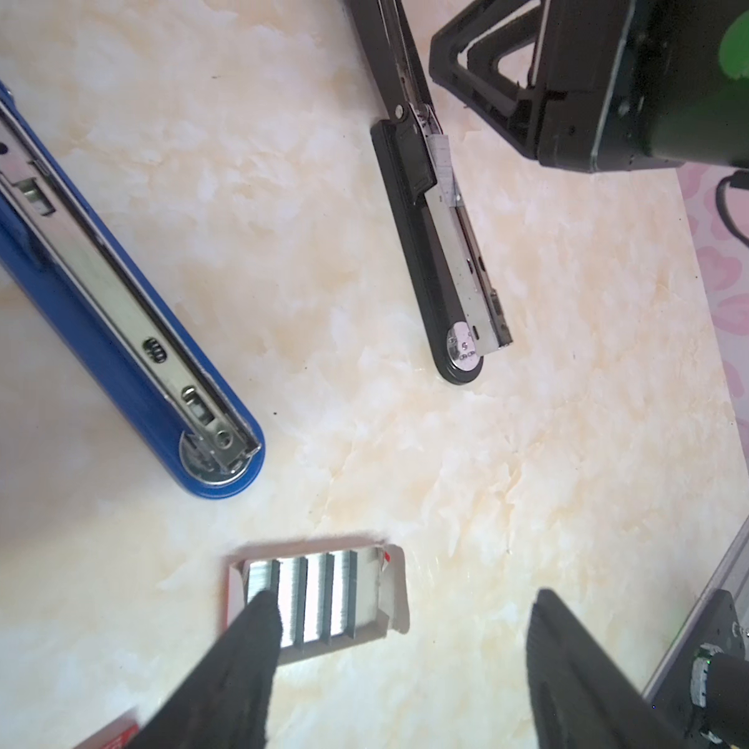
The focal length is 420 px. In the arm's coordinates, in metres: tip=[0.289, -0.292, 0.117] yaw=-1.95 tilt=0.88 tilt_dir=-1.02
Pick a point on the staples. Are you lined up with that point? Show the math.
Staples: pixel (313, 600)
Spot straight below the gripper: (250, 544)
Error right in the image: about 0.030 m
Error up in the image: about -0.026 m
Image right, in the arm's axes = (cos(yaw), sin(yaw)) = (cos(-1.95), sin(-1.95)) = (-0.370, -0.929)
Image up, in the arm's axes = (-sin(yaw), cos(yaw)) = (0.929, -0.370)
Move = error right * image right + error up * image up = 0.030 * (-0.370, -0.929) + (-0.026) * (0.929, -0.370) = (-0.035, -0.018) m
New position = tip + move = (0.289, -0.292) + (-0.035, -0.018) = (0.254, -0.310) m
Distance to move = sqrt((-0.035)^2 + (-0.018)^2) = 0.039 m
Lined up (within 0.02 m)? 0.039 >= 0.02, so no
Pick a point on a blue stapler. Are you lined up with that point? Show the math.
Blue stapler: pixel (78, 259)
Spot straight below the gripper: (250, 544)
Error right in the image: about -0.069 m
Error up in the image: about 0.093 m
Image right, in the arm's axes = (cos(yaw), sin(yaw)) = (cos(-1.95), sin(-1.95)) = (-0.370, -0.929)
Image up, in the arm's axes = (-sin(yaw), cos(yaw)) = (0.929, -0.370)
Move = error right * image right + error up * image up = -0.069 * (-0.370, -0.929) + 0.093 * (0.929, -0.370) = (0.112, 0.030) m
New position = tip + move = (0.289, -0.292) + (0.112, 0.030) = (0.401, -0.262) m
Distance to move = sqrt(0.112^2 + 0.030^2) = 0.116 m
Lined up (within 0.02 m)? 0.116 >= 0.02, so no
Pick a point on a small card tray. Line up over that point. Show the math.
Small card tray: pixel (394, 597)
Spot straight below the gripper: (250, 544)
Error right in the image: about 0.071 m
Error up in the image: about -0.031 m
Image right, in the arm's axes = (cos(yaw), sin(yaw)) = (cos(-1.95), sin(-1.95)) = (-0.370, -0.929)
Image up, in the arm's axes = (-sin(yaw), cos(yaw)) = (0.929, -0.370)
Move = error right * image right + error up * image up = 0.071 * (-0.370, -0.929) + (-0.031) * (0.929, -0.370) = (-0.055, -0.054) m
New position = tip + move = (0.289, -0.292) + (-0.055, -0.054) = (0.234, -0.346) m
Distance to move = sqrt((-0.055)^2 + (-0.054)^2) = 0.077 m
Lined up before the move (within 0.02 m)? 0.077 >= 0.02, so no
